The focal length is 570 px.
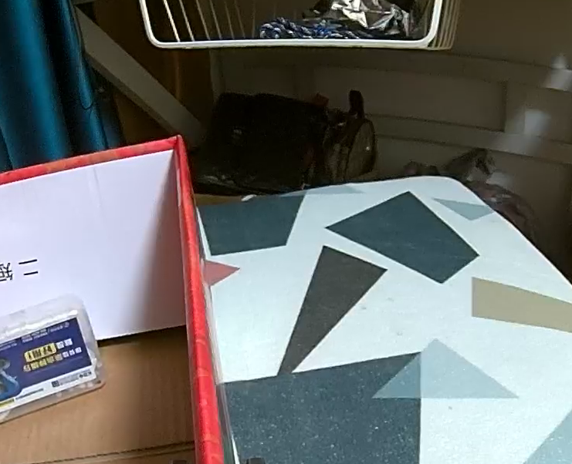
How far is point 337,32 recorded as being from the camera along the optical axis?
2.007ft

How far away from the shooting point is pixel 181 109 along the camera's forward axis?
3.439 feet

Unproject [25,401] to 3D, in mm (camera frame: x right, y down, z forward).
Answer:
(-147, 93, 292)

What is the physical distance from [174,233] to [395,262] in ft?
0.608

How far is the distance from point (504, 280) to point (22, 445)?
34.5 centimetres

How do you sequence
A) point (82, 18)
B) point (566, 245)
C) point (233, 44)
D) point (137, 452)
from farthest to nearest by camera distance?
point (566, 245) > point (82, 18) > point (233, 44) > point (137, 452)

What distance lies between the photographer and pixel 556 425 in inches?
10.97

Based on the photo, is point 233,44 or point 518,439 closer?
point 518,439

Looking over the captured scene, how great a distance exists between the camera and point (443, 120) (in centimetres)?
111.5

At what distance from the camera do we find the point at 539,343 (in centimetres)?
34.4

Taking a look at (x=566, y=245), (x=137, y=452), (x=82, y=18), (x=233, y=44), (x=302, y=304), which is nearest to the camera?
(x=137, y=452)

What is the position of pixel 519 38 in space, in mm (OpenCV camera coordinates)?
(439, -377, 985)

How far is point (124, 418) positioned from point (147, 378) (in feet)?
0.105

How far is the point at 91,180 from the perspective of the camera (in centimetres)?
31.7

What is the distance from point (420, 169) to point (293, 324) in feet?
2.500

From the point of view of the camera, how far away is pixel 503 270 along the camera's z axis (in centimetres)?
42.4

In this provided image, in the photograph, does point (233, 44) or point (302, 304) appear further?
point (233, 44)

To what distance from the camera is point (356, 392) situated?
1.029 feet

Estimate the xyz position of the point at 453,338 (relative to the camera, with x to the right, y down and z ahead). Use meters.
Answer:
(0.108, 0.065, 0.354)

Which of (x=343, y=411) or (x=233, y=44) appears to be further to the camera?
(x=233, y=44)

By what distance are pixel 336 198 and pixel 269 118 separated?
48.8cm

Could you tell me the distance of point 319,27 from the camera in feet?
2.013

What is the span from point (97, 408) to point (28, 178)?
5.46 inches
